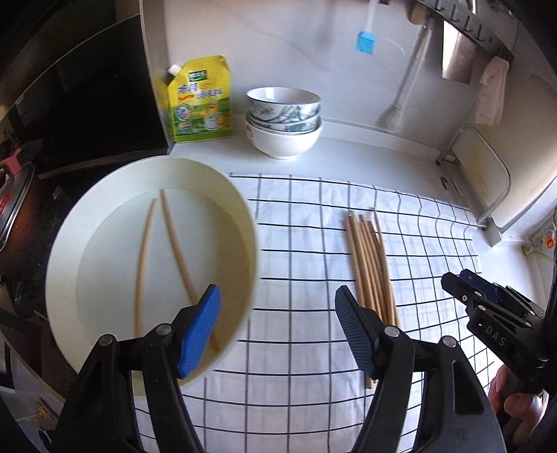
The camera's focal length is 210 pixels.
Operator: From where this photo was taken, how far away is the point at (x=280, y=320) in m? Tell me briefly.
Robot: I'd estimate 0.231 meters.
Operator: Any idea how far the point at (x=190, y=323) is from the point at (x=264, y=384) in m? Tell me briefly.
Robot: ~0.172 meters
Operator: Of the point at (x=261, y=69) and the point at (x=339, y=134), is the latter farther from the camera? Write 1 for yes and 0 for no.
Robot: 1
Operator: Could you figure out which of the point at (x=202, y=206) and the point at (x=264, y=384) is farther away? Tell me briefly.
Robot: The point at (x=202, y=206) is the farther one.
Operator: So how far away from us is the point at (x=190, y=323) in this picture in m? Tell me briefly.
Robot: It's 0.077 meters away.
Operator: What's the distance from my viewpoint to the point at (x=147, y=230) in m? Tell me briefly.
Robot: Depth: 0.247 meters.
